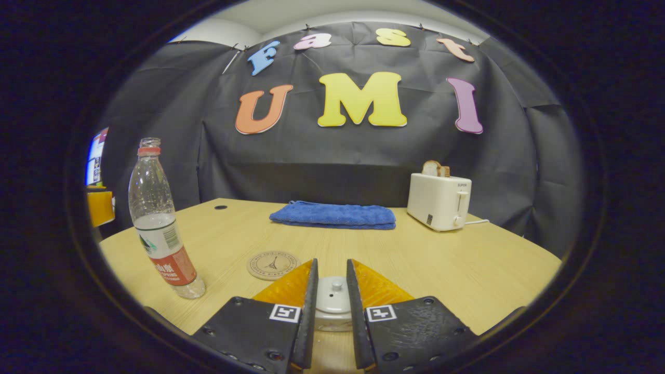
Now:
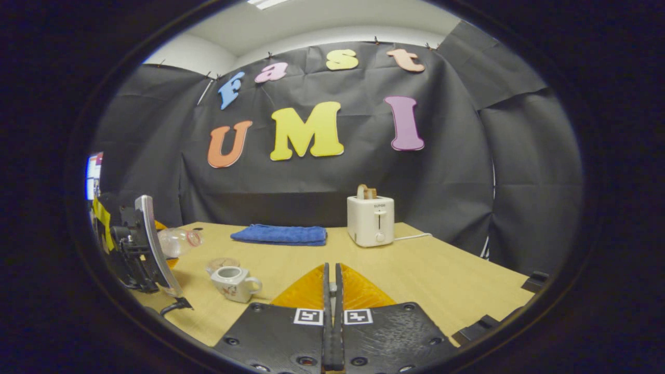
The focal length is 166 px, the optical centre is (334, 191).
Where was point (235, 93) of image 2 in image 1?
[269, 60]
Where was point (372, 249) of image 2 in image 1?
[446, 234]
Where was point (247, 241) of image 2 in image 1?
[293, 223]
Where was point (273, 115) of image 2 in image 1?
[321, 79]
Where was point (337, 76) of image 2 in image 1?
[390, 51]
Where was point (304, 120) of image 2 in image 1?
[360, 87]
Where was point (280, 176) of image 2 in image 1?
[329, 145]
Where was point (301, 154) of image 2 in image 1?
[357, 121]
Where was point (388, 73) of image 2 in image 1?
[442, 57]
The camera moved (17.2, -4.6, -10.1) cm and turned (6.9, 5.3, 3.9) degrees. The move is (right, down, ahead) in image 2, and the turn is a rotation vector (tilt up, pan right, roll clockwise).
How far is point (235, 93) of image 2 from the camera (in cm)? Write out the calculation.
Same point in image 1: (269, 60)
Lens distortion: too large to triangulate
Depth ≈ 82.8 cm
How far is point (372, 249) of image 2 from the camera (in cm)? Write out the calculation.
Same point in image 1: (446, 234)
Lens distortion: too large to triangulate
Depth ≈ 47.9 cm
